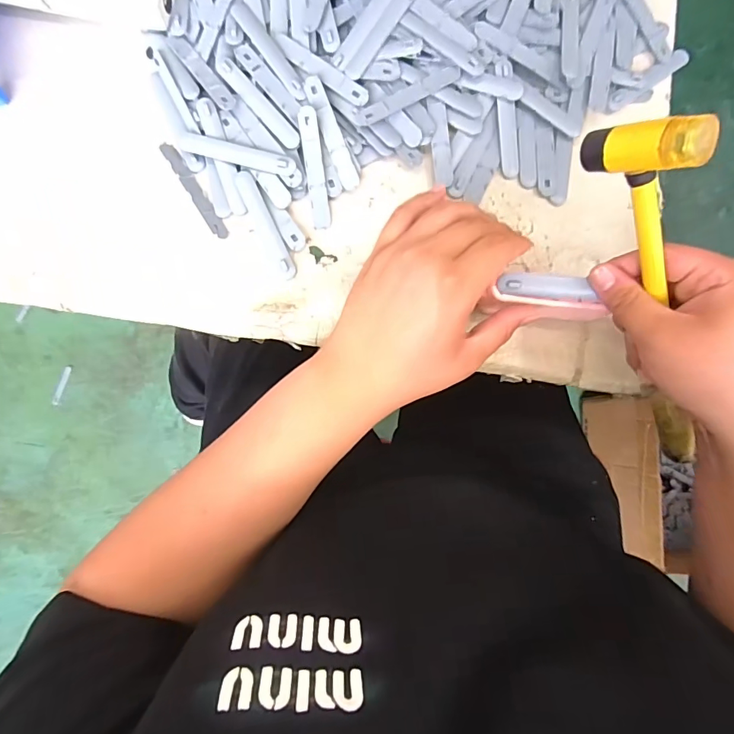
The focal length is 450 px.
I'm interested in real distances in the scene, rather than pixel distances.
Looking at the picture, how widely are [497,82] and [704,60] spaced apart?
19.7 cm

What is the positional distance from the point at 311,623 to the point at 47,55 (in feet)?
1.554

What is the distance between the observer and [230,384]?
51.7 centimetres

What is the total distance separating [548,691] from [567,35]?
0.473 m

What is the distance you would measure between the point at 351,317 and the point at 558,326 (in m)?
0.182

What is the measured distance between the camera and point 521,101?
375mm

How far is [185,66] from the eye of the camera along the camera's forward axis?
36.3 cm

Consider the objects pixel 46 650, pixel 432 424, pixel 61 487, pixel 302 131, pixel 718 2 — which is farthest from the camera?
pixel 61 487

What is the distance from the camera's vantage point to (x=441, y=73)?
363mm

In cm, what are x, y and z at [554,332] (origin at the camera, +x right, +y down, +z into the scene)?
(15.2, -2.8, 36.2)

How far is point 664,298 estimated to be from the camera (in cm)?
28.5

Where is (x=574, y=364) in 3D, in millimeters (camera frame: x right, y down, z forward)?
(167, -2, 360)

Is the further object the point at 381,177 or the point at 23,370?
the point at 23,370

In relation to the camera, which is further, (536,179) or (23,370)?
(23,370)

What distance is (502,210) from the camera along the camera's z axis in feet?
1.220

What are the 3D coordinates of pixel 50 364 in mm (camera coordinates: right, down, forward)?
(-743, -6, 1047)

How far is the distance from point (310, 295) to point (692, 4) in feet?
1.418

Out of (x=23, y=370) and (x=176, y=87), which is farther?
(x=23, y=370)

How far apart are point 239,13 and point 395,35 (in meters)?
0.128

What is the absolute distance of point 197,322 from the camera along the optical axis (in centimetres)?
35.9

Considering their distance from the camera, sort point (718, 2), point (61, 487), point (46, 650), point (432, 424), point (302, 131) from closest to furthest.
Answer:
point (46, 650) < point (302, 131) < point (718, 2) < point (432, 424) < point (61, 487)

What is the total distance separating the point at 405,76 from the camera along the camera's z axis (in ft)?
1.207

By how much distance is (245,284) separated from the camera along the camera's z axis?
0.361 m
